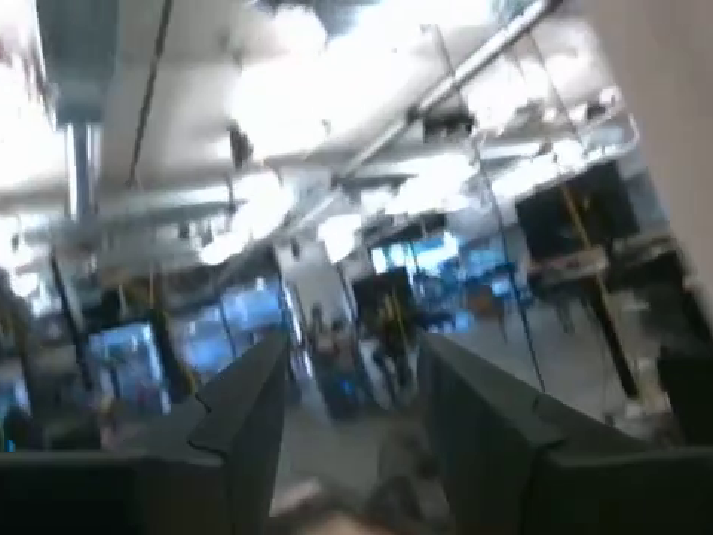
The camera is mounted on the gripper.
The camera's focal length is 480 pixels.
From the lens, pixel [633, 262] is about 2668 millimetres away.
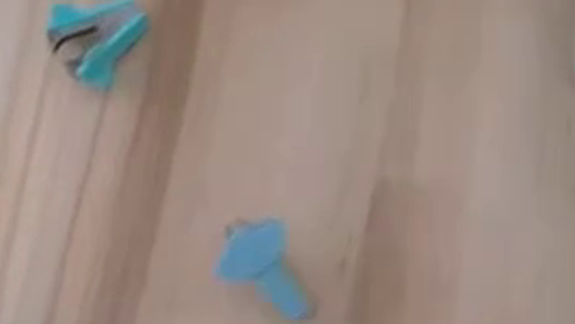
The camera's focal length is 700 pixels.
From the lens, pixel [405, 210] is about 349 millimetres away.
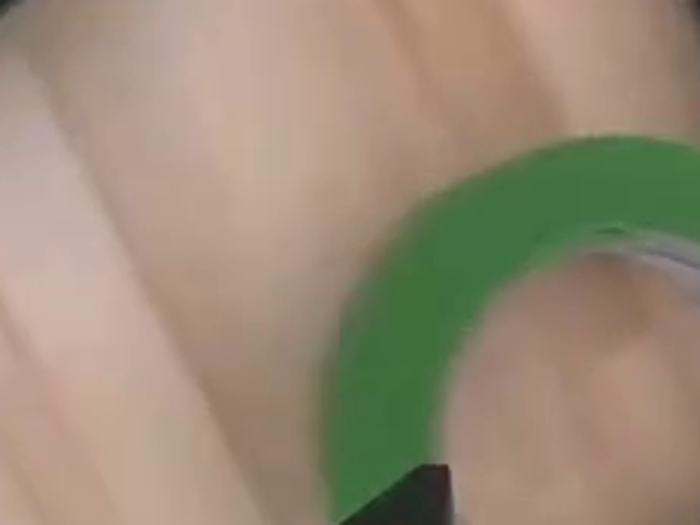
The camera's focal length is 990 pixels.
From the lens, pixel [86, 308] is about 196 millimetres away.
